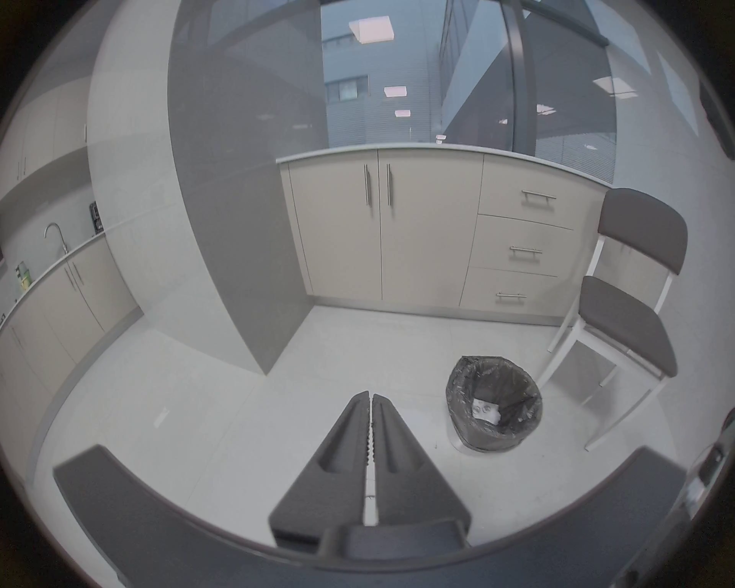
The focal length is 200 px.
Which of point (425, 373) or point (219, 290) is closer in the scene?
point (219, 290)

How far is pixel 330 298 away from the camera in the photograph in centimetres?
112.1

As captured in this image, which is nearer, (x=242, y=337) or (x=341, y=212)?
(x=242, y=337)

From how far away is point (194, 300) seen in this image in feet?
1.909

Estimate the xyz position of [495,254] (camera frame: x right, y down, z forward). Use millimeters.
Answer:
(524, -162, 718)

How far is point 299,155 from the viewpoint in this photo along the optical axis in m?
0.656

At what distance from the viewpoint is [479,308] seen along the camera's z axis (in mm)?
879

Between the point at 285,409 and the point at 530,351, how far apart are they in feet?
3.606

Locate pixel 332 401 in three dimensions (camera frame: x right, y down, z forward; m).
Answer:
(-0.129, 0.394, 0.668)

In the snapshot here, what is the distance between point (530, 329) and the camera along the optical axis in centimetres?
87.6

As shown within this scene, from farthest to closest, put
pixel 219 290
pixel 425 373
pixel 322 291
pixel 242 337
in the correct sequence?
1. pixel 322 291
2. pixel 425 373
3. pixel 242 337
4. pixel 219 290

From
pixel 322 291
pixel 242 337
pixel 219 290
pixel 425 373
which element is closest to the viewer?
pixel 219 290

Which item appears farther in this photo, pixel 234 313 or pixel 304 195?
pixel 304 195

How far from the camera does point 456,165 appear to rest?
577 mm

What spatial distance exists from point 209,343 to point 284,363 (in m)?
0.366

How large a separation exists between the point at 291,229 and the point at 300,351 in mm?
571

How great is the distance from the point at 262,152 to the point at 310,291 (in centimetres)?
69.9

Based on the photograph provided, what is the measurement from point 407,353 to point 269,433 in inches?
24.85

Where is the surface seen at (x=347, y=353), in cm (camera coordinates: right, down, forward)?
(-8.7, 26.7, 86.1)

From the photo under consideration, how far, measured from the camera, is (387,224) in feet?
2.496

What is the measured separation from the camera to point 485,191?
599 mm

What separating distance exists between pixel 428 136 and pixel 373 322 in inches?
43.96

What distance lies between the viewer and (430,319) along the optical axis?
1.016m
